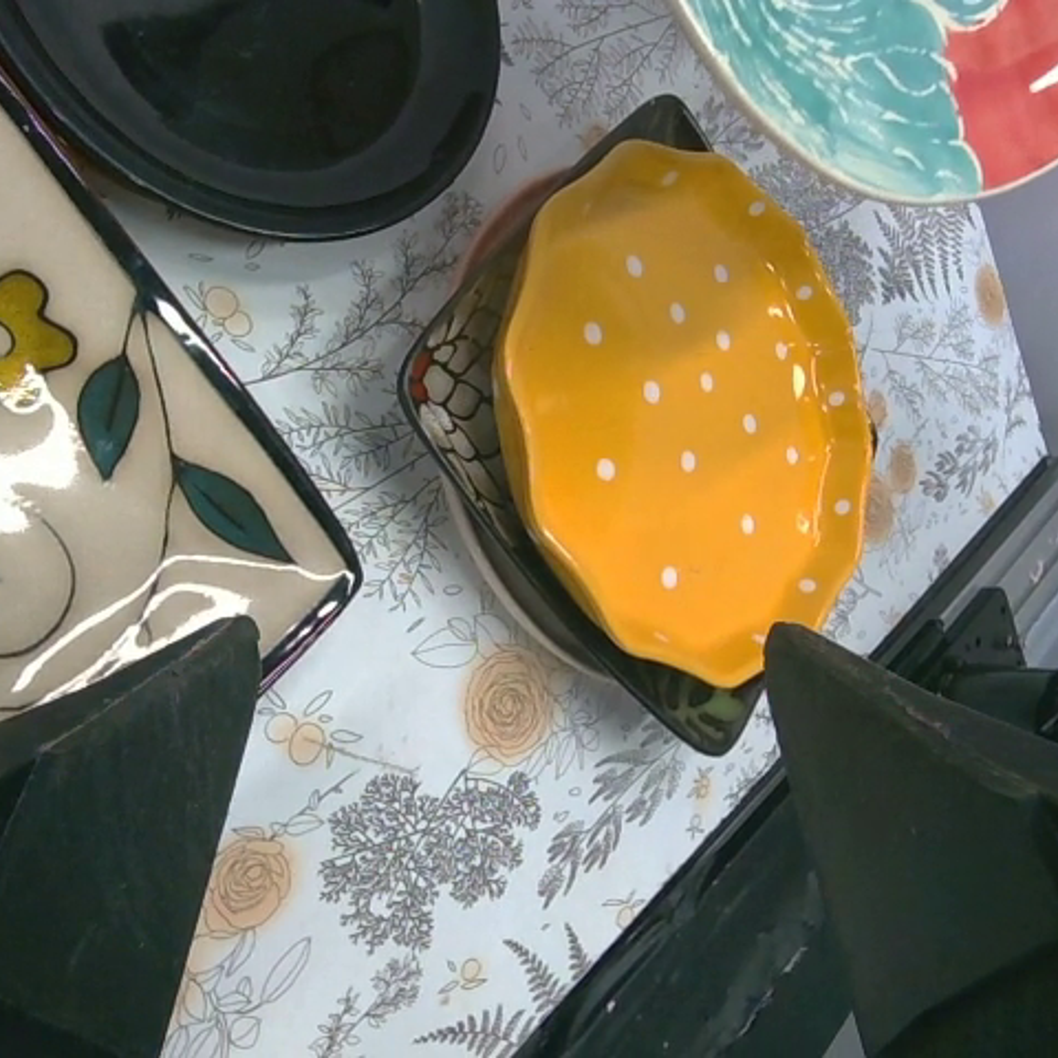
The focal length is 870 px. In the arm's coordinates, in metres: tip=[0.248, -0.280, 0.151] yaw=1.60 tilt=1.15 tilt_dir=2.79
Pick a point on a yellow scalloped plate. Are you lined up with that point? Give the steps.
Yellow scalloped plate: pixel (684, 424)
Where the gripper would land, going straight down: (286, 646)
Offset right in the picture ≈ 0.149 m
Offset up in the picture ≈ 0.083 m
Picture right, in the arm's axes = (cos(yaw), sin(yaw)) = (cos(1.60), sin(1.60)) = (-0.029, 1.000)
Picture up, in the arm's axes = (-sin(yaw), cos(yaw)) = (-1.000, -0.029)
Move = offset right × picture right + offset up × picture up = 0.149 × (-0.029, 1.000) + 0.083 × (-1.000, -0.029) = (-0.087, 0.147) m
Goal = tip + move = (0.248, -0.280) + (-0.087, 0.147) = (0.161, -0.133) m
Distance to move = √((-0.087)² + 0.147²) = 0.171 m
Lined up (within 0.02 m)? 0.171 ≥ 0.02, so no
